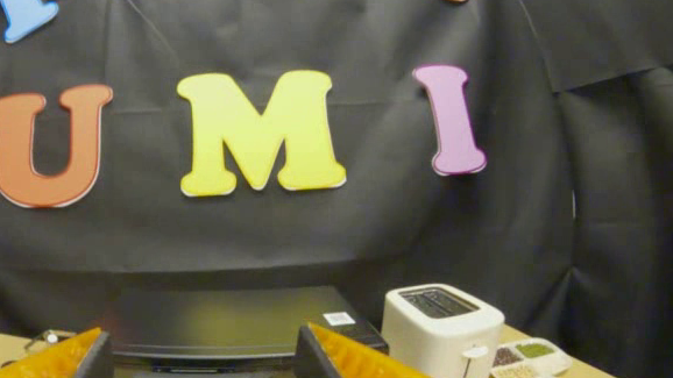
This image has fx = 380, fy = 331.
As for the white pop-up toaster seen at (443, 332) and the black toaster oven seen at (221, 366), the farther away is the white pop-up toaster.
Taking depth into account, the spot at pixel (507, 43) and the spot at pixel (281, 115) are 77.2 centimeters apart.
Along the camera's viewing axis, the spot at pixel (507, 43) is 97.5 centimeters out.
The distance between the lens and the spot at pixel (338, 256) is 75.6 centimeters.
Between the spot at pixel (114, 179) and the white pop-up toaster seen at (443, 332), the distance is 65.9 centimeters.
